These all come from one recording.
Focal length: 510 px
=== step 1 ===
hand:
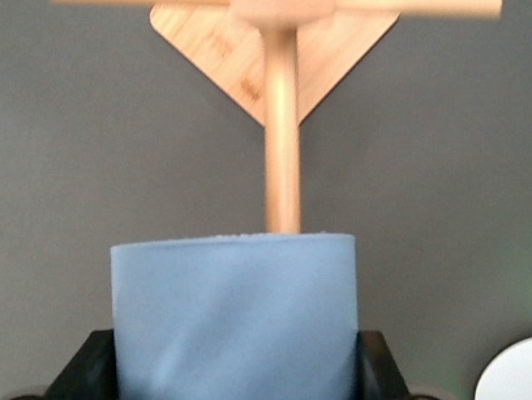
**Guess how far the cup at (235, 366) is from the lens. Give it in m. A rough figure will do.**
0.13 meters

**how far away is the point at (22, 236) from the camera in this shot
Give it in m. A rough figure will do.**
0.50 meters

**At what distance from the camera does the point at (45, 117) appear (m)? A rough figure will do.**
0.47 meters

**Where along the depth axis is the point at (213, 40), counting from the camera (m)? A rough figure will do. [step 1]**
0.43 meters

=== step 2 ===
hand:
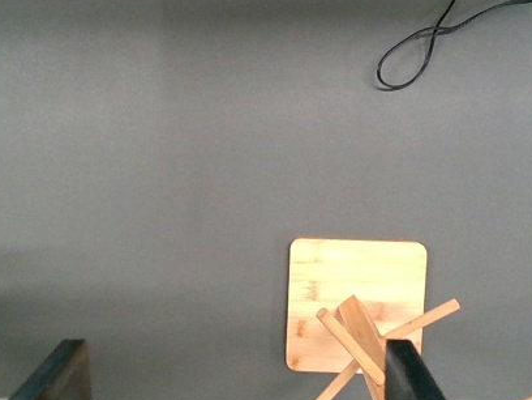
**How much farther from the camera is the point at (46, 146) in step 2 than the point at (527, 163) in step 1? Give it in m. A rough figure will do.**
0.12 meters

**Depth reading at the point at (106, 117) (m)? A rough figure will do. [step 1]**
0.47 meters

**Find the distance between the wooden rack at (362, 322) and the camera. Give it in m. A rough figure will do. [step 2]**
0.53 meters

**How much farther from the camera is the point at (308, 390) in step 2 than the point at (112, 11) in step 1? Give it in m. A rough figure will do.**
0.20 meters

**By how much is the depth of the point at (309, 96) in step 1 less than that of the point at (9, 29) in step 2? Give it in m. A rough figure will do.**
0.14 meters

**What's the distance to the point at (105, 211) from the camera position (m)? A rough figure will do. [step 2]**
0.61 meters

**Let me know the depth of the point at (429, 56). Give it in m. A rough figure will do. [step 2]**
0.59 meters

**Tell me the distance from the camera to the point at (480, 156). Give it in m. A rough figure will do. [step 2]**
0.60 meters

